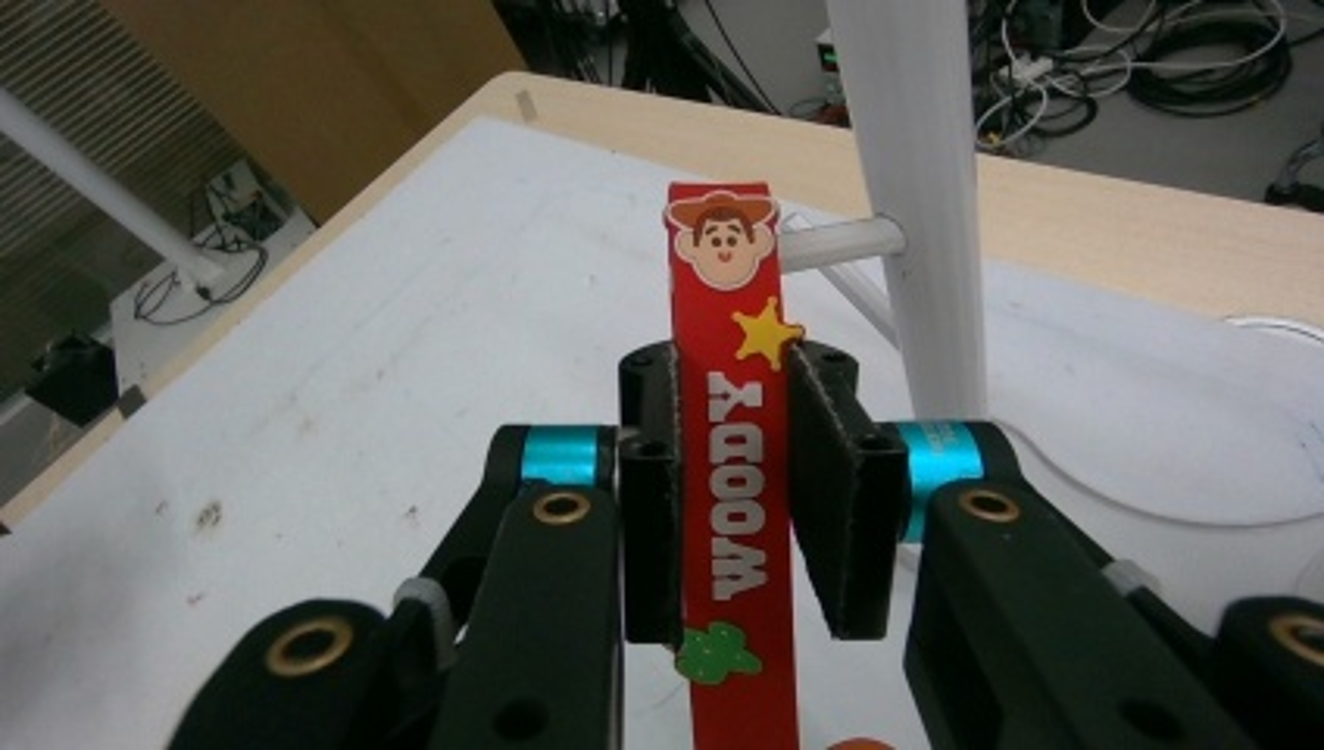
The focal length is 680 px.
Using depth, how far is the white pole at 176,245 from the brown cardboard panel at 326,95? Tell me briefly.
Looks like 25.3 inches.
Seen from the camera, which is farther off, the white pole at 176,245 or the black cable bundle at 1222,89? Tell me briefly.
The white pole, I'd say.
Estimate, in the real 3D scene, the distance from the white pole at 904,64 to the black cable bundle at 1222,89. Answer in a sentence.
I get 58.2 inches.
